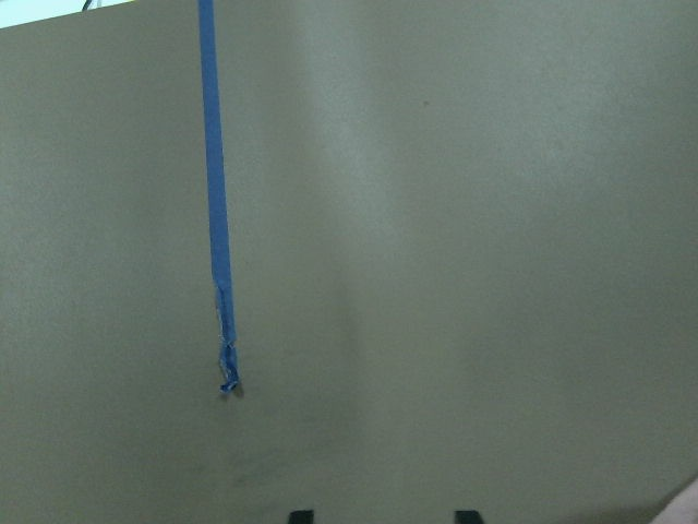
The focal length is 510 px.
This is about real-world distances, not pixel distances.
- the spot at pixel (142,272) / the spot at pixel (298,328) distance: 90 mm
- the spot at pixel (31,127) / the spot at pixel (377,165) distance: 214 mm
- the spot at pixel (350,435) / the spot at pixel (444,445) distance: 42 mm
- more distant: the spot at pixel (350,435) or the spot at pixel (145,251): The spot at pixel (145,251)
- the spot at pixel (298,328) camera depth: 248 mm
